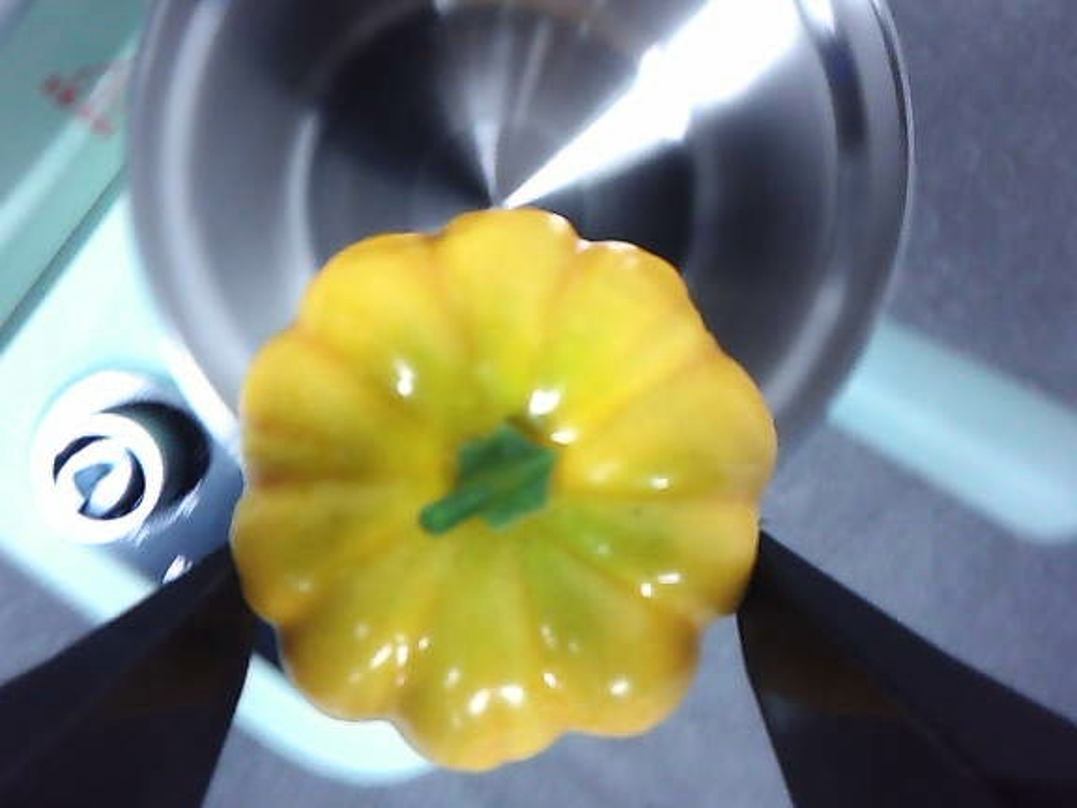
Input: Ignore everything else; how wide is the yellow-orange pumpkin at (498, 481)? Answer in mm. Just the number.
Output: 70
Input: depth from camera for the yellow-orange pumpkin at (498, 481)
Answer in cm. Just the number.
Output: 10.6
